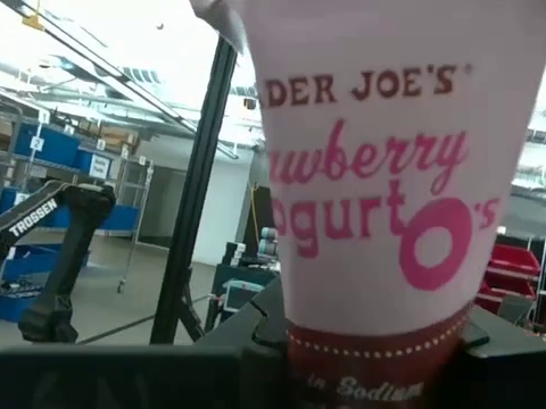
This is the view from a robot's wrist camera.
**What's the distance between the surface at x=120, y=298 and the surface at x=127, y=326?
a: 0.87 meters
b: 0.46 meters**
a

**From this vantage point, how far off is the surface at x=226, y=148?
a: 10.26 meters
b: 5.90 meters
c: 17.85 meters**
b

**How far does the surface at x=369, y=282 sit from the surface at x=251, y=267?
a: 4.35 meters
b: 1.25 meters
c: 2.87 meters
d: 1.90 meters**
c

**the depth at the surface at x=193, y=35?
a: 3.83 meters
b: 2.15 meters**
a

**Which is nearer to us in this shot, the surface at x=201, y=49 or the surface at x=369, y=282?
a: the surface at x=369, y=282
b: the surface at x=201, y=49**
a

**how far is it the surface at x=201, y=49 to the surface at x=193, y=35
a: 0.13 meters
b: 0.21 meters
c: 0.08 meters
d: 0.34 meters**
b

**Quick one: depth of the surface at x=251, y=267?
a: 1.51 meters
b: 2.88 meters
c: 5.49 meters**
b

